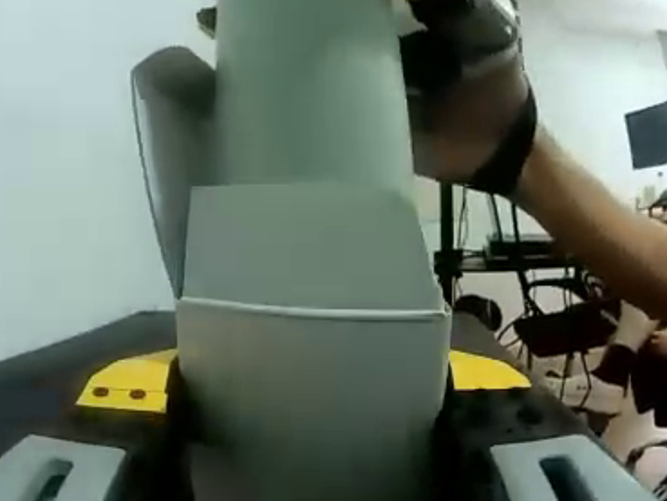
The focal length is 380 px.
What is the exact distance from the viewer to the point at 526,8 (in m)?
2.090

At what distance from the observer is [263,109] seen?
88 mm

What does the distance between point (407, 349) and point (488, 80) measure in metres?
0.135

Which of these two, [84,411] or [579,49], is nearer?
[84,411]

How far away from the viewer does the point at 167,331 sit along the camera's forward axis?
0.617 metres

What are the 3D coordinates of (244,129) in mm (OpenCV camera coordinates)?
(-22, -30, 90)

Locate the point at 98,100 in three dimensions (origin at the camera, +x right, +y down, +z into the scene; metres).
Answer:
(-0.450, -0.274, 0.589)

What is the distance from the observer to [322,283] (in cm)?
8.7

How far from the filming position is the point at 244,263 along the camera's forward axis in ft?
0.290

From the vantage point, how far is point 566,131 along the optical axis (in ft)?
7.255

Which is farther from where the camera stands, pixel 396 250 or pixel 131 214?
pixel 131 214

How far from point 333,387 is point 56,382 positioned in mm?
444

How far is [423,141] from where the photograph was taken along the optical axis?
0.622ft

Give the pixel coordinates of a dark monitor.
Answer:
[664,132]

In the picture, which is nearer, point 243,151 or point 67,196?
point 243,151

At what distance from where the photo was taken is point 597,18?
2072 millimetres

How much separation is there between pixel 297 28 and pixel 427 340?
0.084 metres

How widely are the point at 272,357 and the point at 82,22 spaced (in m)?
0.753
